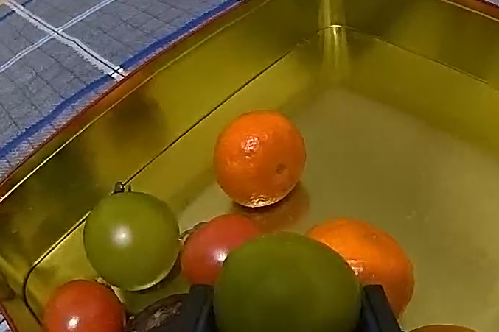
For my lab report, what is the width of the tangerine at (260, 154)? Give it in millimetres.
Approximately 37 mm
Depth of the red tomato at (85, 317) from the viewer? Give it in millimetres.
Approximately 134 mm
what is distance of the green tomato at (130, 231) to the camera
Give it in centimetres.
Approximately 15.1 cm
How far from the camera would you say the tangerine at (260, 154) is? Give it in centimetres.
Approximately 16.7 cm
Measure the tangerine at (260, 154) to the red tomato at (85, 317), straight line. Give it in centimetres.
Approximately 8.5 cm
